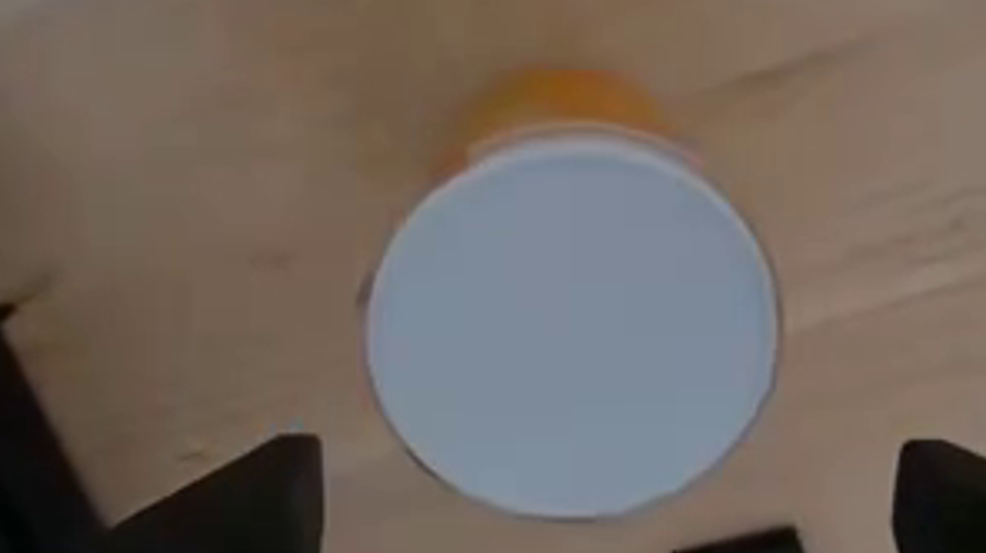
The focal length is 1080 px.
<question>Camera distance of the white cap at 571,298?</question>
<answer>approximately 110 mm</answer>
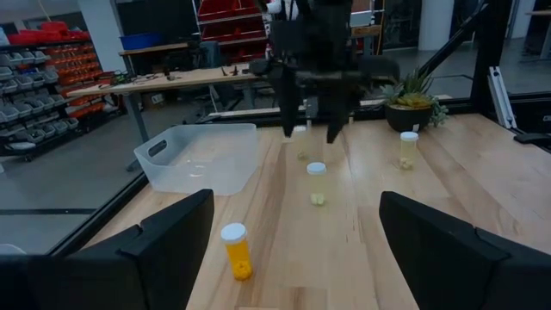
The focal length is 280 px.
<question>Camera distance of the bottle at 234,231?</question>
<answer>approximately 287 mm</answer>
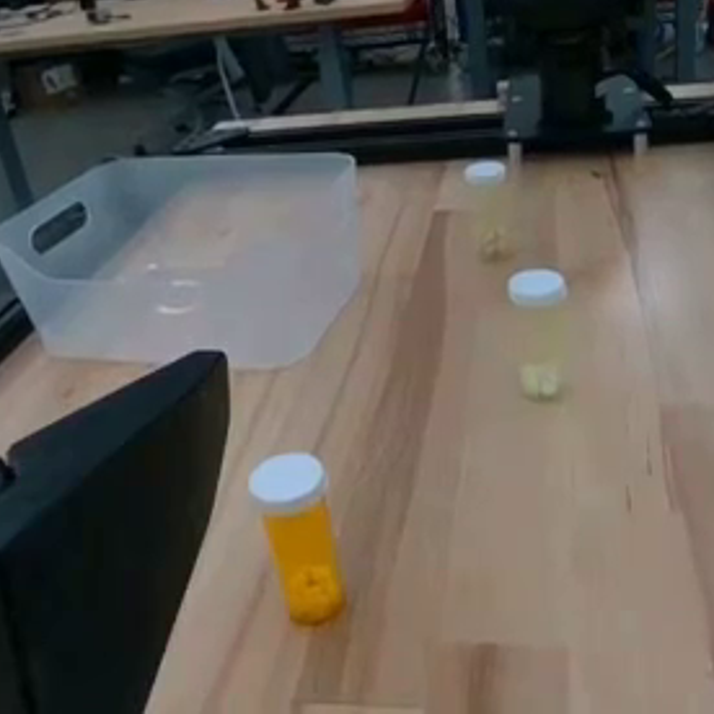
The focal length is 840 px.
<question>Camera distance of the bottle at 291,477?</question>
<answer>approximately 287 mm</answer>
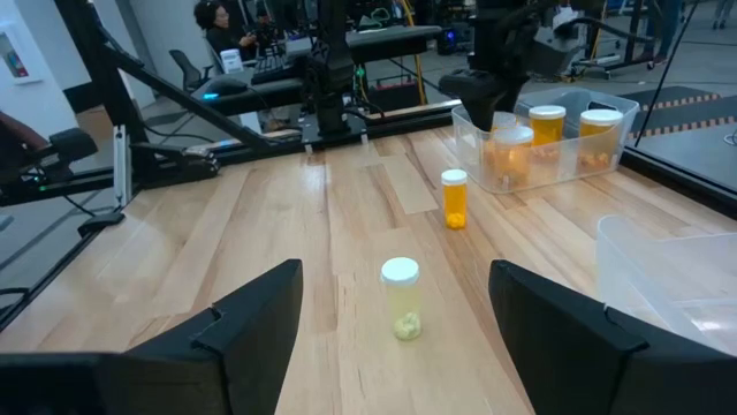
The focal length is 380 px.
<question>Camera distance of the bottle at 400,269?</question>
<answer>approximately 274 mm</answer>
